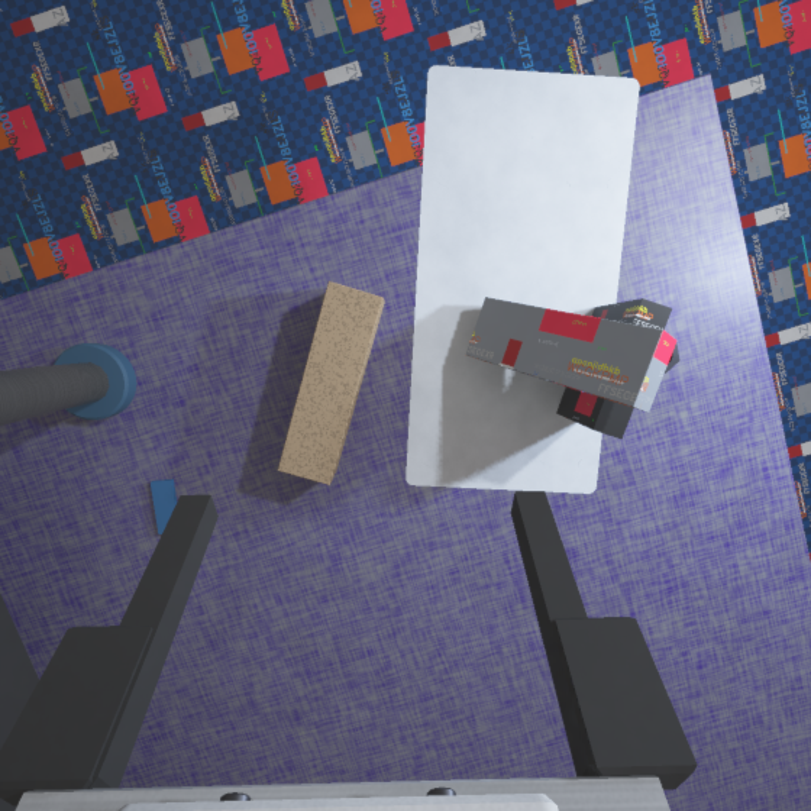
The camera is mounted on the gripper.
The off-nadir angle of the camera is 8 degrees.
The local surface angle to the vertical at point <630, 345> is 42 degrees.
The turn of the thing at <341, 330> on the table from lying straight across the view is 73 degrees.
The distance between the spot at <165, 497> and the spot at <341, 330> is 30.7 cm.
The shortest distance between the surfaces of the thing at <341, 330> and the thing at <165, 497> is 14.6 cm.
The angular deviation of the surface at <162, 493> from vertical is 90 degrees.
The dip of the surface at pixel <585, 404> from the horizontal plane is 90 degrees.
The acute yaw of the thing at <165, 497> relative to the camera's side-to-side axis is 85 degrees.
